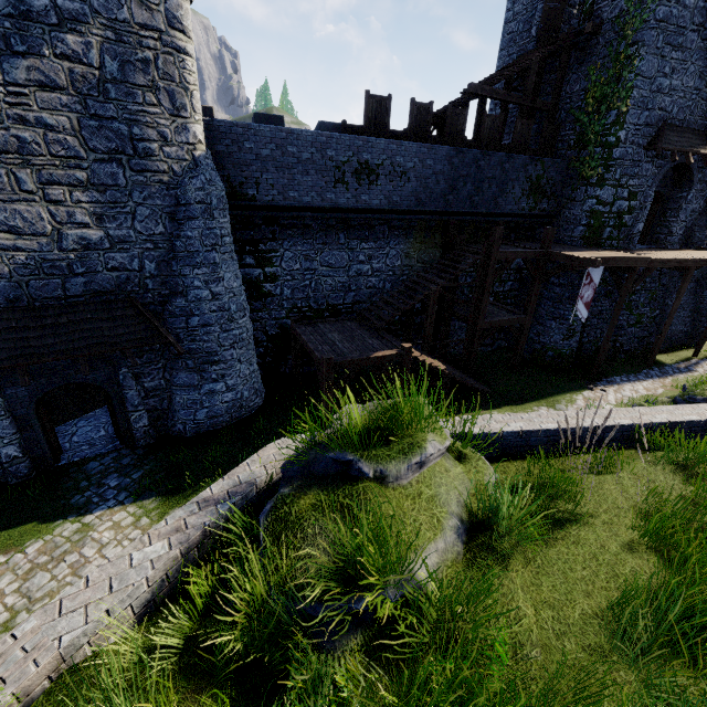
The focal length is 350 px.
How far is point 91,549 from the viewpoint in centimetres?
889

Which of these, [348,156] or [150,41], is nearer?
[150,41]

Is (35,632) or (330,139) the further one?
(330,139)

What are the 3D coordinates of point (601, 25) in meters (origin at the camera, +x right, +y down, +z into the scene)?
(11.29, -14.91, 16.09)

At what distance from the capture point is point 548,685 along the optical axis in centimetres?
284

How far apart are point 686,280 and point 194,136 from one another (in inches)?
873

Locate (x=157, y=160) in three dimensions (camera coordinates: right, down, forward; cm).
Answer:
(-555, -546, 1001)

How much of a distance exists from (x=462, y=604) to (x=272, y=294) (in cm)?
1367

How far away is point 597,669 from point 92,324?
12.5 m

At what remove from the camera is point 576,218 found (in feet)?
59.6

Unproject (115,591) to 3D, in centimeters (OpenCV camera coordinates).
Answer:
(-229, 229, 340)

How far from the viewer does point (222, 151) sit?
1204 centimetres

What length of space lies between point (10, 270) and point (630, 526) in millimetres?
13894

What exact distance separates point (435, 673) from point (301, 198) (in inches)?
554

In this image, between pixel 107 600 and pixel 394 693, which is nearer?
pixel 394 693

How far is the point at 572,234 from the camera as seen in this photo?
1844 cm

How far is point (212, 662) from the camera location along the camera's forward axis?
289cm

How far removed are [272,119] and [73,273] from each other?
11017 millimetres

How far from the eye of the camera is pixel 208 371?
12.4 m

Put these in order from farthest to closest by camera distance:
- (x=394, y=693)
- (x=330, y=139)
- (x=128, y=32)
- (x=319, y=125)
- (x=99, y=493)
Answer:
(x=319, y=125), (x=330, y=139), (x=99, y=493), (x=128, y=32), (x=394, y=693)

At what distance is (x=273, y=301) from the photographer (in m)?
15.3

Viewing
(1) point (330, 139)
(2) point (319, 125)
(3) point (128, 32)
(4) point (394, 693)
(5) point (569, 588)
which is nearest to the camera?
(4) point (394, 693)

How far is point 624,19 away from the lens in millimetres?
15211
